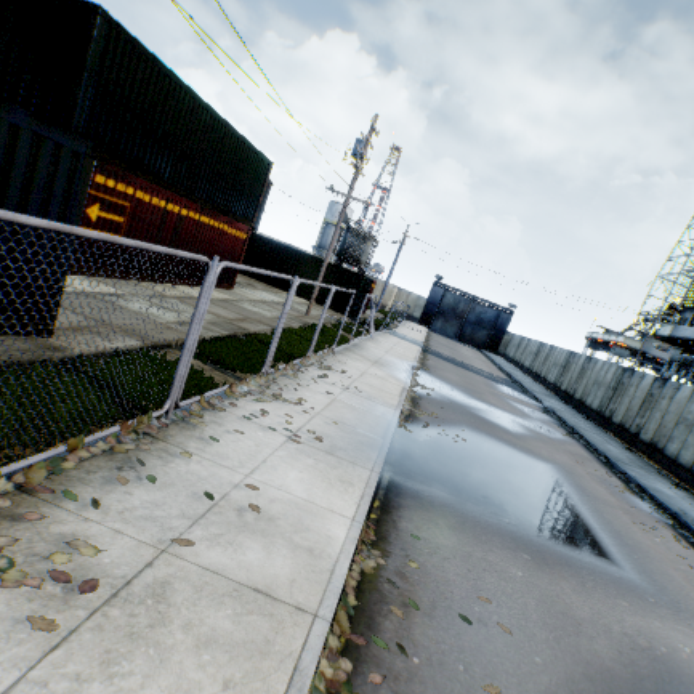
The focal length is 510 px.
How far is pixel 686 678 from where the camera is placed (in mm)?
5223

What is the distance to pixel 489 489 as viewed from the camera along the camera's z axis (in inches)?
374

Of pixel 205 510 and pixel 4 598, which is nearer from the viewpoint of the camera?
pixel 4 598

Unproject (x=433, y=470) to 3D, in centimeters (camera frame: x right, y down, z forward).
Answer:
(165, 236, 942)

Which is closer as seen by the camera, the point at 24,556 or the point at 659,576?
the point at 24,556

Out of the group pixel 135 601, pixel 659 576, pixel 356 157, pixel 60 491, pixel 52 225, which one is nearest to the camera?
pixel 135 601

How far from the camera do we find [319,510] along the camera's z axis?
5.75 metres

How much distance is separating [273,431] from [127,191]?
1067 centimetres

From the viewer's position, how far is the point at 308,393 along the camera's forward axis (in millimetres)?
10896

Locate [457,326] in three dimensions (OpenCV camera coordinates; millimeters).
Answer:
(14731, -2448, 67736)

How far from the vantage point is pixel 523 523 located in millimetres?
8314

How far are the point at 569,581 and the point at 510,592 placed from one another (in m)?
1.48

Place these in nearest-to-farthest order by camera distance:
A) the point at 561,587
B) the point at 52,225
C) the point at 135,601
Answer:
the point at 135,601, the point at 52,225, the point at 561,587

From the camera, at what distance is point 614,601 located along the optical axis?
653 centimetres

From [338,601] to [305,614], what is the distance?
2.36ft

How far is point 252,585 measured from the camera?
13.2 ft

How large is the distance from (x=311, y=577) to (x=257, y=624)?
865 mm

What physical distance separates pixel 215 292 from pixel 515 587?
18.2 m

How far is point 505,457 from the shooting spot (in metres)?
12.6

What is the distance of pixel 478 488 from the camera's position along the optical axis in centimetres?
934

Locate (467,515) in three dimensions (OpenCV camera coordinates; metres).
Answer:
(1.90, 2.68, 7.77)

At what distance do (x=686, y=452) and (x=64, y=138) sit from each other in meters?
20.8

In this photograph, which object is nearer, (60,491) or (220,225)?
(60,491)
